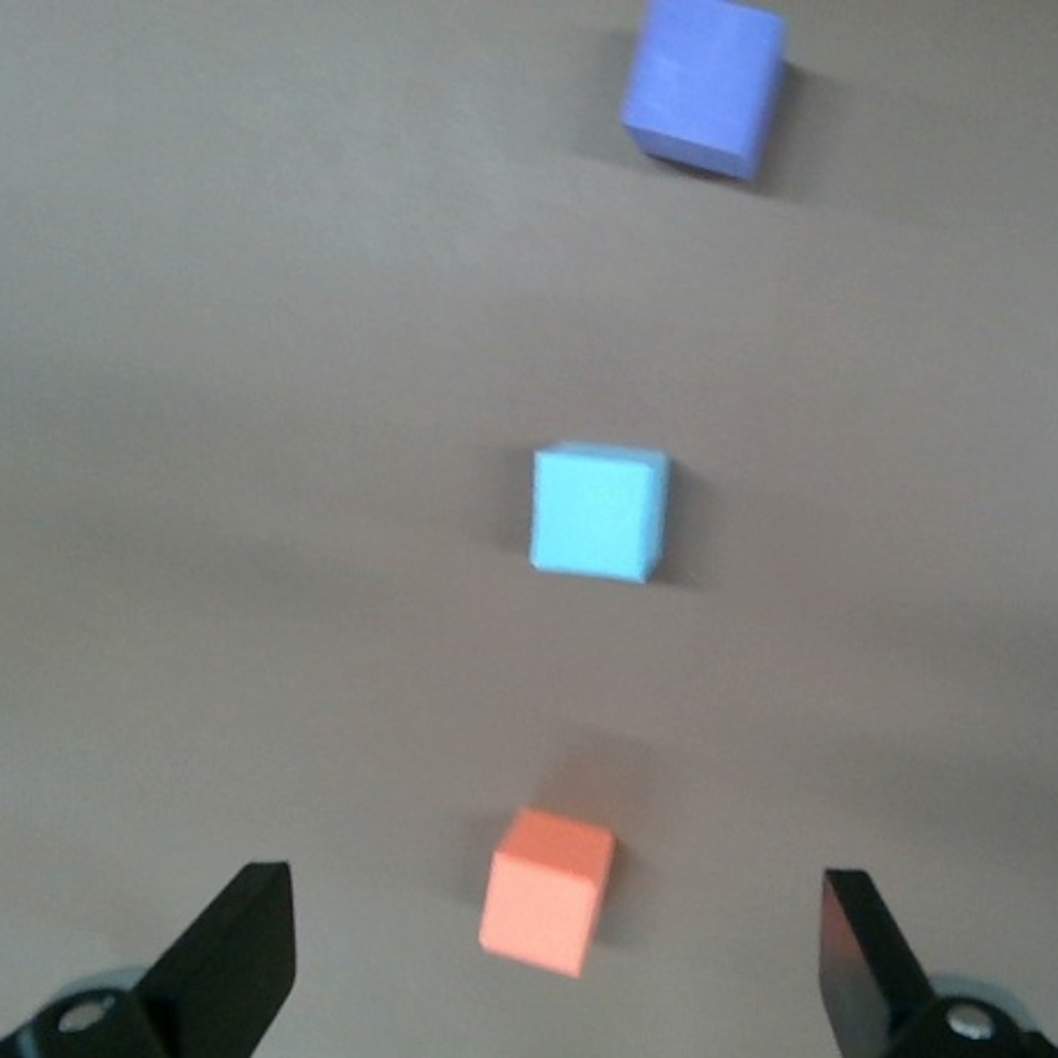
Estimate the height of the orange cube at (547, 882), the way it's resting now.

6cm

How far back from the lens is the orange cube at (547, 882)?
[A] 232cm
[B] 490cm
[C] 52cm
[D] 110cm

C

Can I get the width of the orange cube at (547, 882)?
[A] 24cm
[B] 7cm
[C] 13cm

B

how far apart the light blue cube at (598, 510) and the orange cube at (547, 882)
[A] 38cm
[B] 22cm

B

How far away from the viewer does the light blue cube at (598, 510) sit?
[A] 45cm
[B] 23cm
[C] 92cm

A

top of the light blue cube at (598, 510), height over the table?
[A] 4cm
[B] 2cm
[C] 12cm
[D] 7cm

D

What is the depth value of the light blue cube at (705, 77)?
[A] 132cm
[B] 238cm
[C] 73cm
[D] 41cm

D

